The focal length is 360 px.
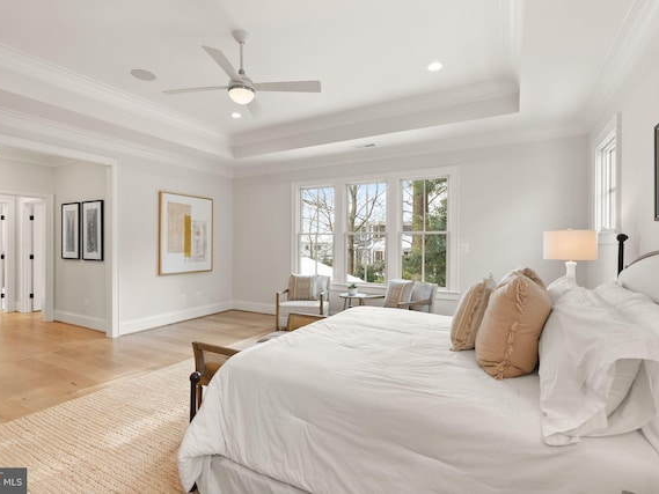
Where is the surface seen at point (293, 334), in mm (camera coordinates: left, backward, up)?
(230, -2249, -557)

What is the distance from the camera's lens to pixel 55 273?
5775 millimetres

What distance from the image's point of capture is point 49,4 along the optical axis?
2.53 m

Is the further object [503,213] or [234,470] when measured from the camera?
[503,213]

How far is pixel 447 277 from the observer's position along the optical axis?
4.98 meters

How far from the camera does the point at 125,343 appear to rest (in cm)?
451

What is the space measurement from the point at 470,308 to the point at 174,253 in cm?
487

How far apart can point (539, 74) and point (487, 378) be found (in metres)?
2.66

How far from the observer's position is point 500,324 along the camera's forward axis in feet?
5.53

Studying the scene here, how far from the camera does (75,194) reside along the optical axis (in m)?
5.51

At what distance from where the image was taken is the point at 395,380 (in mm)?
1576

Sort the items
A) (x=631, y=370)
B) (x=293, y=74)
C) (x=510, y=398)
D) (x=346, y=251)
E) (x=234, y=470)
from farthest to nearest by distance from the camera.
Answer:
(x=346, y=251) > (x=293, y=74) > (x=234, y=470) > (x=510, y=398) > (x=631, y=370)

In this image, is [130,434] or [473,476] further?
[130,434]

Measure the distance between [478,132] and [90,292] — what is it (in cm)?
594

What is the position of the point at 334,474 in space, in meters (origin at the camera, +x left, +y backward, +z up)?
(-0.02, -1.43, -0.91)

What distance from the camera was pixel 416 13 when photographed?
2748mm

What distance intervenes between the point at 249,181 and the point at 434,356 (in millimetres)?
5435

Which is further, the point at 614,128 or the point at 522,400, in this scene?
the point at 614,128

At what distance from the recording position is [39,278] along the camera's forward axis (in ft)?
20.5

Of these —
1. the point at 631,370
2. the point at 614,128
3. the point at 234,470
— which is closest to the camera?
the point at 631,370

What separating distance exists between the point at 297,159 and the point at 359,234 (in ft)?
5.23

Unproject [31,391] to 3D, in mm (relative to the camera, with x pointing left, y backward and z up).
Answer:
(2589, -3008, -1258)

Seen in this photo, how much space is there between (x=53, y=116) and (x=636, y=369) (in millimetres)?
5103
